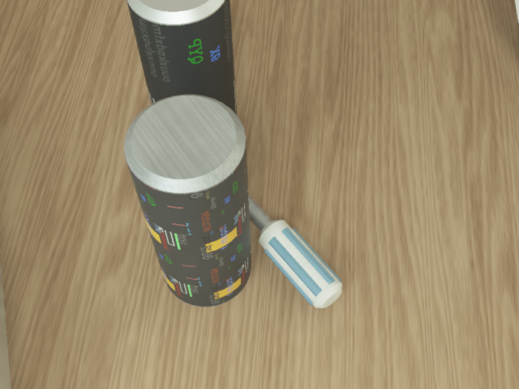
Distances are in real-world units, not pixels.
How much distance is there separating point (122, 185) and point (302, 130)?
0.127 meters

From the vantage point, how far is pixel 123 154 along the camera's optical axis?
44.3cm

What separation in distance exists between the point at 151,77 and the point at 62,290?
13.7 centimetres

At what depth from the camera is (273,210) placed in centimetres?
41.9

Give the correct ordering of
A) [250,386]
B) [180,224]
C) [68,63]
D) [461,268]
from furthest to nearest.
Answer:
[68,63], [461,268], [250,386], [180,224]

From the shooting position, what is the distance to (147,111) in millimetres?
291

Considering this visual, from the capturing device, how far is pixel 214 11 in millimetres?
329

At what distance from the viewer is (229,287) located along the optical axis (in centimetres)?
36.7

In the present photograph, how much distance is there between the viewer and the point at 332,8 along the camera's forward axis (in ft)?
1.684

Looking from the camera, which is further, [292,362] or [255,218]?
[255,218]

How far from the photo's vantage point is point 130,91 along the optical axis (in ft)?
1.547

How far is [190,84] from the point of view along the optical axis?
0.363 m

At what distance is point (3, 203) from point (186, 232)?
0.583ft

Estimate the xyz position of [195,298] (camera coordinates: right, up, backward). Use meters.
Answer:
(-0.036, -0.059, -0.370)

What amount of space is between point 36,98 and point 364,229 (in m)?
0.249

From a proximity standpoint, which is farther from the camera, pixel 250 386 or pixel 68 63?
pixel 68 63

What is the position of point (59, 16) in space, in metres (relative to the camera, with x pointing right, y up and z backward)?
(-0.155, 0.138, -0.512)

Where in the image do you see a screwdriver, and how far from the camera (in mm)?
(296, 258), 378 mm
